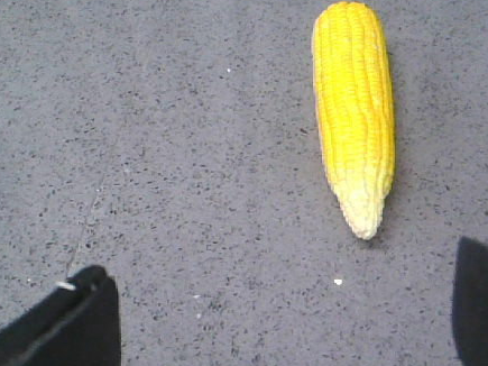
Can you tell whether the corn is broader than 3 cm? yes
